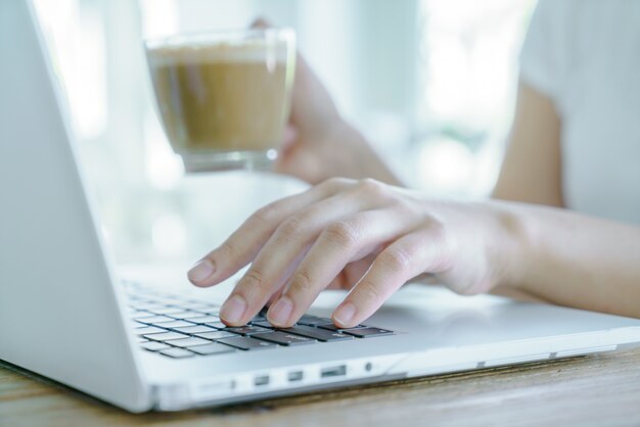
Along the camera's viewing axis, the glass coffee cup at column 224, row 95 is 32.0 inches out.
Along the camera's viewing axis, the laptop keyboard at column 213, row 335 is 21.8 inches out.
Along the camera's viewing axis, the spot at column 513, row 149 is 43.5 inches out.
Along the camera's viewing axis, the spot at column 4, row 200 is 20.1 inches out.
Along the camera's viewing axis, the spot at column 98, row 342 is 18.7 inches out.
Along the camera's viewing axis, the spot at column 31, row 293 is 20.2 inches out.
